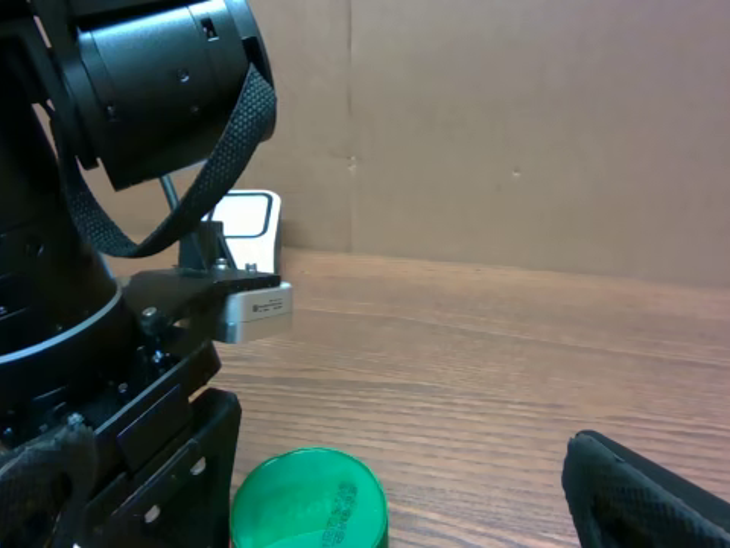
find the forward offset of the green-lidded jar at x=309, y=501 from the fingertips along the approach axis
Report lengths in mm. 76 mm
